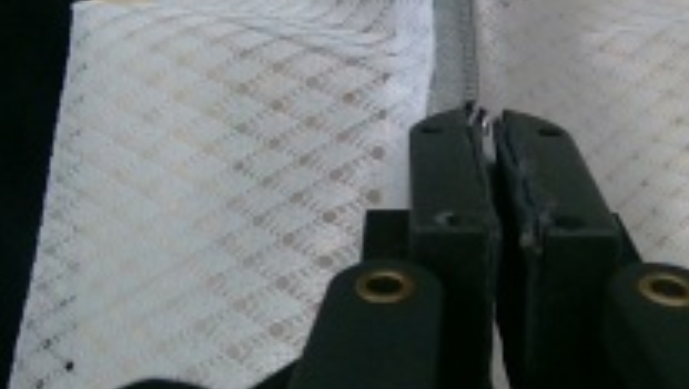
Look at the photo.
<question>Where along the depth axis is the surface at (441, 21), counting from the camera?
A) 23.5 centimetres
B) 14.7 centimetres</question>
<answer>B)</answer>
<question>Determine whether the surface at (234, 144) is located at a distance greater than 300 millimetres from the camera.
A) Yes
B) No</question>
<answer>B)</answer>
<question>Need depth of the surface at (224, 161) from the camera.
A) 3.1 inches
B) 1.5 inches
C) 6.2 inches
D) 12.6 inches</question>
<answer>C)</answer>
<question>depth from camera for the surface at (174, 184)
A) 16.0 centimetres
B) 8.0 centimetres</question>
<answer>A)</answer>
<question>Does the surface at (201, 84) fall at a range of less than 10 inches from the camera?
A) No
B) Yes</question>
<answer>B)</answer>
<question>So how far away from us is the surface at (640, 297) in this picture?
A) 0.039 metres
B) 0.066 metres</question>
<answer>B)</answer>
